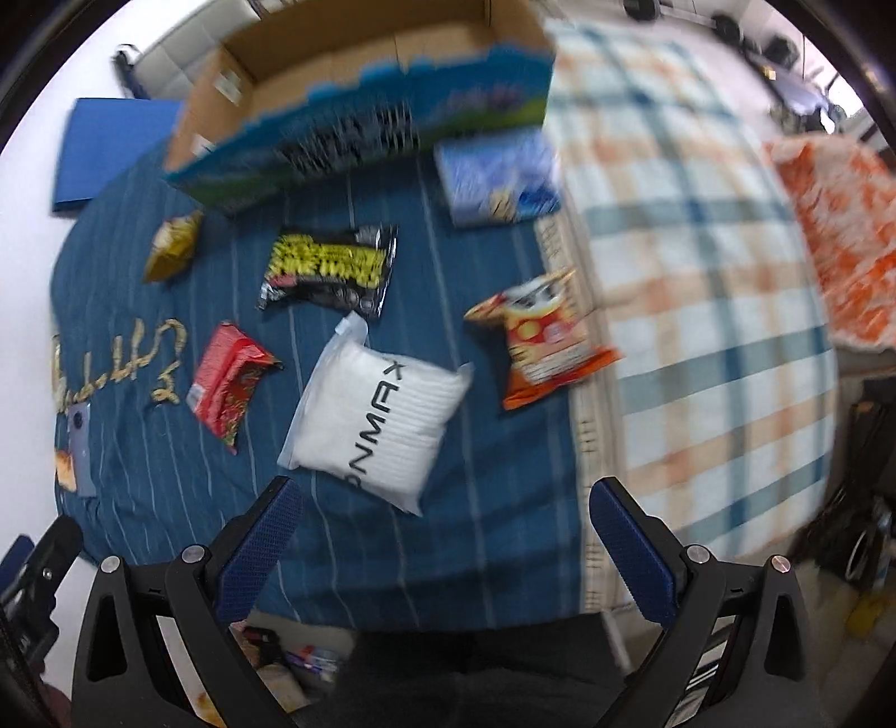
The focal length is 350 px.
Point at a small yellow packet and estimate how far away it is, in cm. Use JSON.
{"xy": [171, 247], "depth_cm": 24.4}
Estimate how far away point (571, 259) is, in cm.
23.9
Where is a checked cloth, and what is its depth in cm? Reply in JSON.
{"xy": [700, 280], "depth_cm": 23.0}
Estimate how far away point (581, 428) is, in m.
0.243
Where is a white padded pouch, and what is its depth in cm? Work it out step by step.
Location: (377, 415)
Edges: (351, 483), (399, 355)
Apparent size = √((399 − 351)² + (483 − 355)²) = 137 px
Physical size ≈ 9.8 cm
Depth = focal length × physical size ÷ apparent size = 350 × 9.8 ÷ 137 = 25.0 cm
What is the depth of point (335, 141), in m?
0.200
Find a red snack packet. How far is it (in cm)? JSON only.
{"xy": [230, 381], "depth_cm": 25.3}
